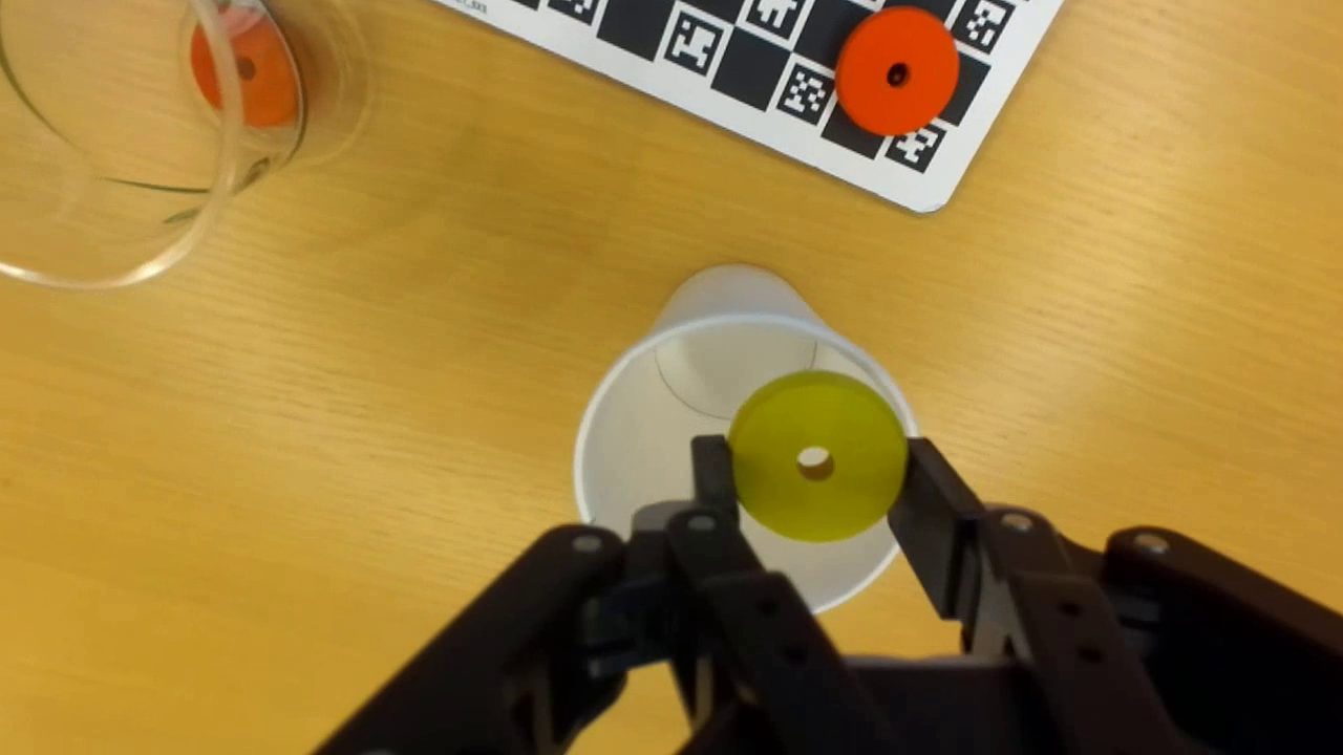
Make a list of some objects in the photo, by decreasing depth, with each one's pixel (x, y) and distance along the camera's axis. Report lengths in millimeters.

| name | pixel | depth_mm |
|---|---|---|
| white cup | [728, 331] | 289 |
| clear glass cup | [128, 128] | 273 |
| black and white checkerboard | [760, 70] | 250 |
| red-orange disc | [897, 71] | 243 |

